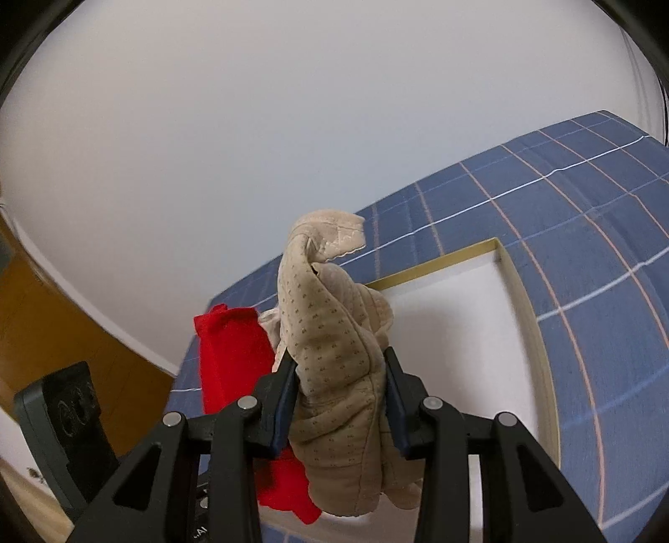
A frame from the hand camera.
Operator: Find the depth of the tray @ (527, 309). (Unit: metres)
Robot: About 0.139 metres.
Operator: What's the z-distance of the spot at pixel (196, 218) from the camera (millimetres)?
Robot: Looks like 462 millimetres.
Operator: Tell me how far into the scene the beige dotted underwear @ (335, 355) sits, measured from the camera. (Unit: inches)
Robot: The depth is 3.4 inches.
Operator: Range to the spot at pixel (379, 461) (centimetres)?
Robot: It's about 8.2 centimetres away.
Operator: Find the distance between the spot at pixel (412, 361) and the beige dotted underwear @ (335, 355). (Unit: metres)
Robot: I get 0.115 metres.
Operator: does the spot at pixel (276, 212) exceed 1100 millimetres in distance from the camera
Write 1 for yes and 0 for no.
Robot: 0
